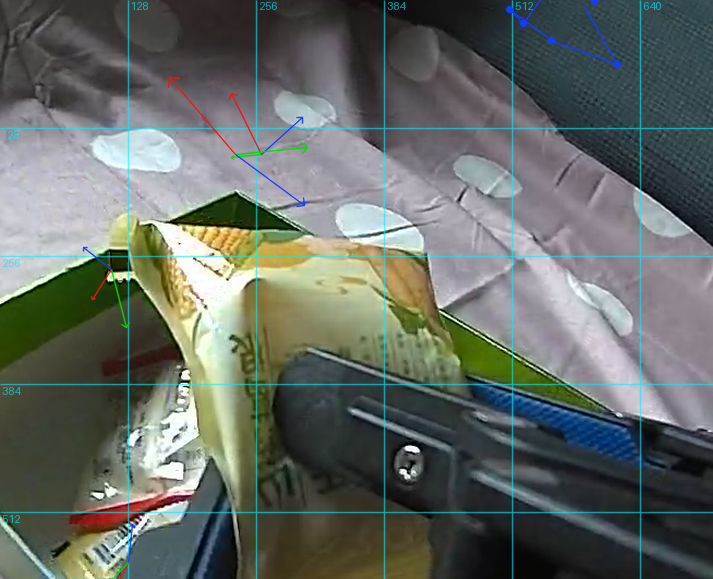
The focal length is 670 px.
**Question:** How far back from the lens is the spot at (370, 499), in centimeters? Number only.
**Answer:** 11.6

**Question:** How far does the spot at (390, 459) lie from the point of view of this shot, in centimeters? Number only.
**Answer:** 9.2

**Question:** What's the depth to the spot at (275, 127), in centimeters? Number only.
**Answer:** 58.9

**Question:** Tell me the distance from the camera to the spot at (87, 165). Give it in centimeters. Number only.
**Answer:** 45.7

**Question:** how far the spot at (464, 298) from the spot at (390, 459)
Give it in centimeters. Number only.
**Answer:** 36.9

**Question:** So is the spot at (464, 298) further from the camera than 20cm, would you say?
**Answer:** yes

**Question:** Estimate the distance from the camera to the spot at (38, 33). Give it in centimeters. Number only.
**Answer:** 49.8

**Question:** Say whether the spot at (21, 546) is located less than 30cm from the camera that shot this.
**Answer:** yes

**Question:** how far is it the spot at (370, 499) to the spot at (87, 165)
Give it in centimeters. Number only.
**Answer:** 41.5

